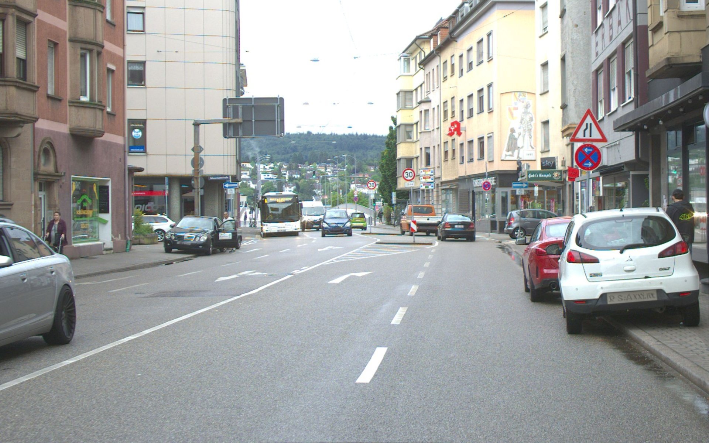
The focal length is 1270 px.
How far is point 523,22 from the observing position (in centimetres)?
7659

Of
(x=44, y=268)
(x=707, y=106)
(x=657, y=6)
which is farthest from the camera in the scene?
(x=657, y=6)

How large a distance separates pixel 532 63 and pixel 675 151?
50.5 m

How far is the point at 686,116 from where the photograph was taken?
968 inches

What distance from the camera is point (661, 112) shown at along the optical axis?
78.8ft

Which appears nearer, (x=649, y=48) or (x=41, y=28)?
(x=649, y=48)

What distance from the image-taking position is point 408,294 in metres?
23.4

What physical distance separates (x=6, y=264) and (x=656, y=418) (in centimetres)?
639

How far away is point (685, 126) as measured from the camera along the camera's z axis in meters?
26.2

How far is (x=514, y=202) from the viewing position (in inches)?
3021

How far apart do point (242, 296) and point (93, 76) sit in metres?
20.2

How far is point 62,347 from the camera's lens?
564 inches

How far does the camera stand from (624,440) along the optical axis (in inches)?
343

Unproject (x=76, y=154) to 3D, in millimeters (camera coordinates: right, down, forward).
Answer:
(-8673, -1970, 39906)

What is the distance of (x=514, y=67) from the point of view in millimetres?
76569

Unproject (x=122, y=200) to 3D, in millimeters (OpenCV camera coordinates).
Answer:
(-8192, -588, 45170)

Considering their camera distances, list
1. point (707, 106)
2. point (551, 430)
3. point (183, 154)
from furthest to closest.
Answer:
point (183, 154) → point (707, 106) → point (551, 430)

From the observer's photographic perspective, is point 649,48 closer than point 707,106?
No

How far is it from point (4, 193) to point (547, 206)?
45.1 meters

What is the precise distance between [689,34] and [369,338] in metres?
10.6

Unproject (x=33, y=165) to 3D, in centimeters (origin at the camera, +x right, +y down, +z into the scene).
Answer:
(-907, -147, 3598)

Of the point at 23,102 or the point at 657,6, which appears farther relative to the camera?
the point at 23,102

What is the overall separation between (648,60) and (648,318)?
14.7m
